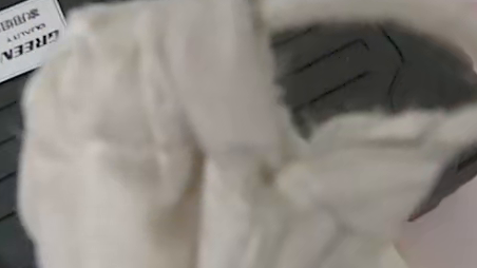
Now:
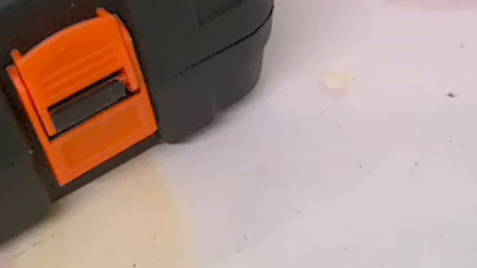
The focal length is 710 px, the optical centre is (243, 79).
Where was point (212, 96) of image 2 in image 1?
[443, 198]
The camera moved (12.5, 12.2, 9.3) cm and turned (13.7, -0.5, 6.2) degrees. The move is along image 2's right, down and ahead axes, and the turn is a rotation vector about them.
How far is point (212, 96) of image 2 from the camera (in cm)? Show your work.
Match in image 1: (443, 198)
Lens distortion: small, but non-square pixels can throw off triangulation
Depth by eye ≈ 24.3 cm
